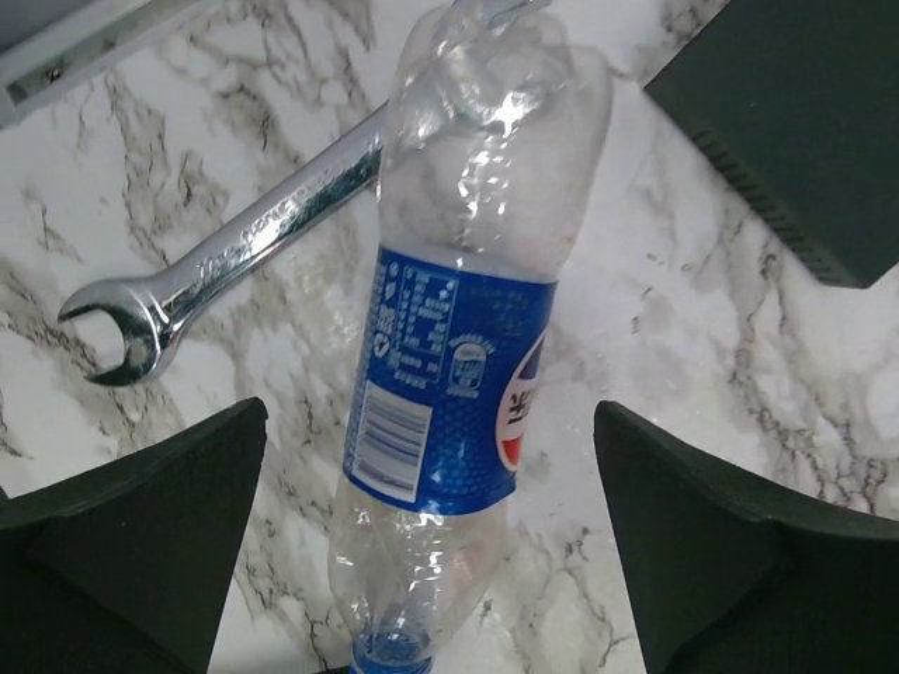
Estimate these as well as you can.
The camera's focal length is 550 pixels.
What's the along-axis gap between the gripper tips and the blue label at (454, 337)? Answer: About 17 mm, forward only.
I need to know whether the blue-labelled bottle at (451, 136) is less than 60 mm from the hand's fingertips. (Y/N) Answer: N.
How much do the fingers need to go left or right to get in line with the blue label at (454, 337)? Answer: 7 mm to the right, approximately.
